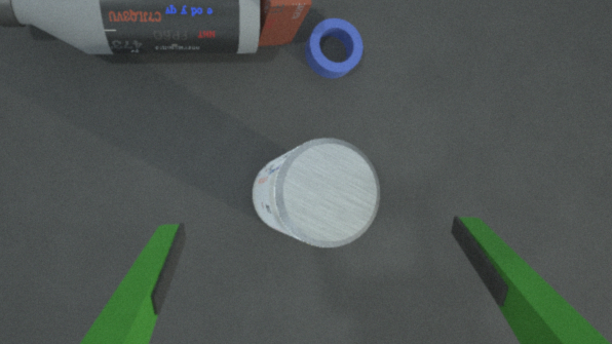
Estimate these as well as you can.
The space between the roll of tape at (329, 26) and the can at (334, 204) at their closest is 8.0 centimeters.
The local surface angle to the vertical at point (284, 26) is 0 deg.
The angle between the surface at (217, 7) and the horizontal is 24 deg.
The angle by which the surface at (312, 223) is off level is 0 deg.
